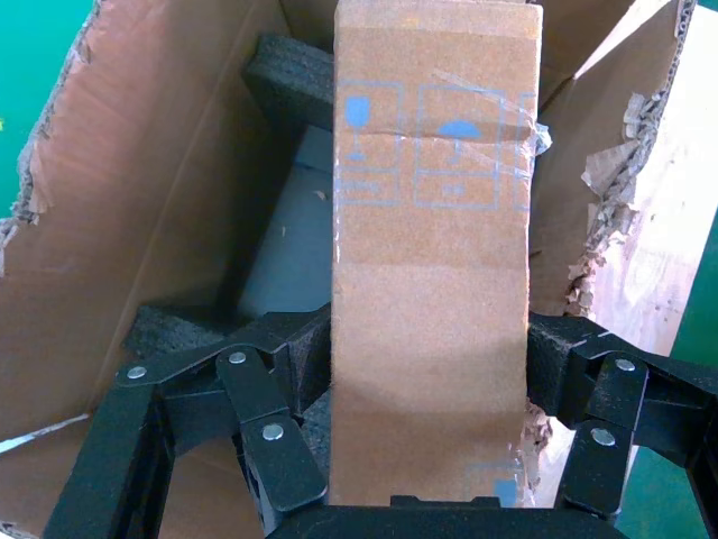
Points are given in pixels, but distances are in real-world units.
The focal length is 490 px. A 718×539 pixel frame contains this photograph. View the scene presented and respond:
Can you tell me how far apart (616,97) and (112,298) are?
383 millimetres

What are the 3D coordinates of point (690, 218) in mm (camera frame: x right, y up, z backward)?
(723, 112, -1014)

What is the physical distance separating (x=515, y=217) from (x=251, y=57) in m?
0.379

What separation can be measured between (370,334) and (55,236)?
25.1cm

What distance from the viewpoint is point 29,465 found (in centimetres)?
31.3

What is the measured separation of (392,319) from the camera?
0.126m

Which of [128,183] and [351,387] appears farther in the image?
[128,183]

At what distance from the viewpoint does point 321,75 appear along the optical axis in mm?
415

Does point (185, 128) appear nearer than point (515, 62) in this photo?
No

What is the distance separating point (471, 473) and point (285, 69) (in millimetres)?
378

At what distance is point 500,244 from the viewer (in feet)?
0.406

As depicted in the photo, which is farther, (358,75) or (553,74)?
(553,74)

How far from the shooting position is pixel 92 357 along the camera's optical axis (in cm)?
38.0

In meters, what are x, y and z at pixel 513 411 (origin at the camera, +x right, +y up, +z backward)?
(0.041, -0.037, -0.126)

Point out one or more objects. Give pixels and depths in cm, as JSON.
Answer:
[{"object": "carton", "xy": [127, 235], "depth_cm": 36.5}, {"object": "box", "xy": [433, 259], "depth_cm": 12.4}]

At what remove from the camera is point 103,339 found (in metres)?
0.386

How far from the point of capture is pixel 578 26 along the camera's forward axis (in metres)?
0.364

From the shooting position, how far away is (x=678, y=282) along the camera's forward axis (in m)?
1.013
